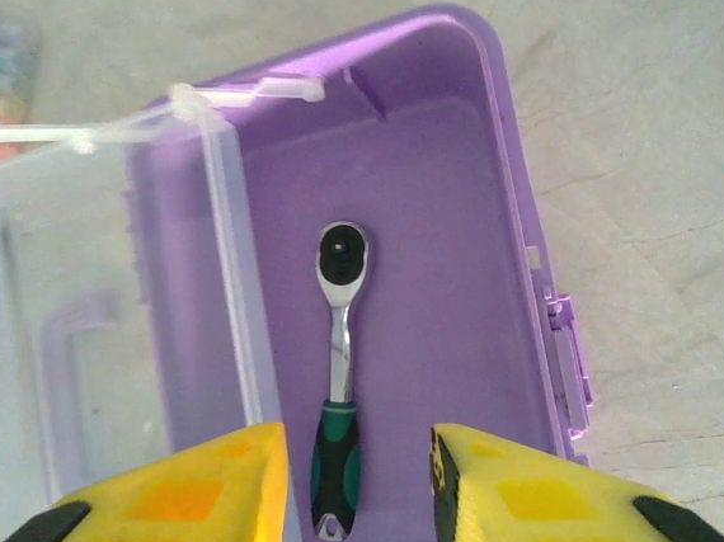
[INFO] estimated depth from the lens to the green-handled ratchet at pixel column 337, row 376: 247 mm.
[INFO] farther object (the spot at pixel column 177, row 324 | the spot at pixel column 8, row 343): The spot at pixel column 177, row 324.
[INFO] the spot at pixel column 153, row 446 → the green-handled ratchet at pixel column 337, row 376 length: 127 mm.
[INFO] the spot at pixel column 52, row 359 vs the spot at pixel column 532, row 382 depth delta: 79 mm.
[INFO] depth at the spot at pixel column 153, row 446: 288 mm.
